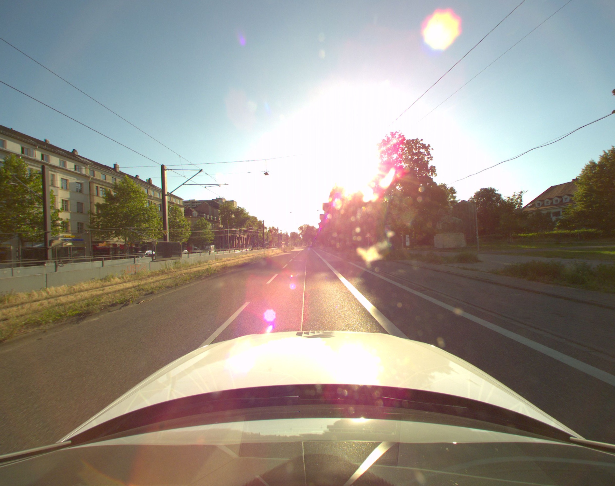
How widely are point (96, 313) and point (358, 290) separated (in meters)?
6.66

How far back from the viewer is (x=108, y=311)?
18.1 feet

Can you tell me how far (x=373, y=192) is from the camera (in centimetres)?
4372

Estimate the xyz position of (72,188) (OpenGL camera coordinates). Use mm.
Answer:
(-38841, 8943, -39571)

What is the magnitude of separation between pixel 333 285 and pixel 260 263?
11.7 metres

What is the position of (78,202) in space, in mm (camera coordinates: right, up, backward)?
(-38757, 6794, -40518)

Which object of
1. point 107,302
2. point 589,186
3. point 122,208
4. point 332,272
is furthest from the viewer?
point 122,208

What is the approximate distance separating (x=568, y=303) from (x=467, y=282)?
2.92m

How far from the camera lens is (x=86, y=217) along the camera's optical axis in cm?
4185

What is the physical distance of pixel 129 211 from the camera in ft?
131

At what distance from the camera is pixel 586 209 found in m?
32.4

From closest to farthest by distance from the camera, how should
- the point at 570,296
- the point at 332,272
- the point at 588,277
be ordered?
the point at 570,296, the point at 588,277, the point at 332,272

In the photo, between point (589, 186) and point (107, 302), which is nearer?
point (107, 302)

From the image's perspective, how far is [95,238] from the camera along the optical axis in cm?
4243

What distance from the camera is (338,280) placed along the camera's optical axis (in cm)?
976

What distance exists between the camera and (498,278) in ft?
26.2

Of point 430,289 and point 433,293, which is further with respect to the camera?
point 430,289

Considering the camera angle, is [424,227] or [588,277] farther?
[424,227]

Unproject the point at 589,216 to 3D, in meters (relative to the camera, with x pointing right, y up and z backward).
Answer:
(39.65, 3.62, -31.97)

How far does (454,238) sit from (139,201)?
171 feet

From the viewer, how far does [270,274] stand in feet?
39.6

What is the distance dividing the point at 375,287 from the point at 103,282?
1107 cm

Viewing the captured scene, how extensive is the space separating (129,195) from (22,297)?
39.9 m
